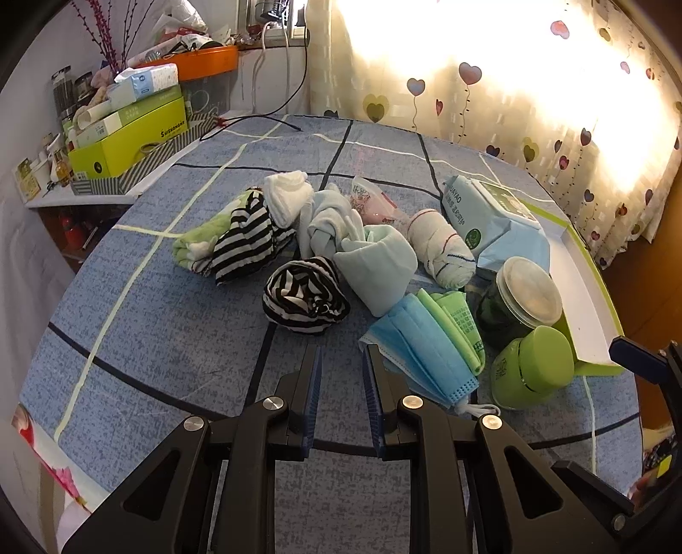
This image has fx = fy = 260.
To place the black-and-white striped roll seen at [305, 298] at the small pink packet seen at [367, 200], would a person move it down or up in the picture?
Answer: up
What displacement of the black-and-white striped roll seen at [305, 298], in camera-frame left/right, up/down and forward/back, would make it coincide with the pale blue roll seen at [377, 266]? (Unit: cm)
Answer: right 5; up 2; back 1
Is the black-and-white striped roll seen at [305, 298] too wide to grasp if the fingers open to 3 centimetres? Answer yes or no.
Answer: yes
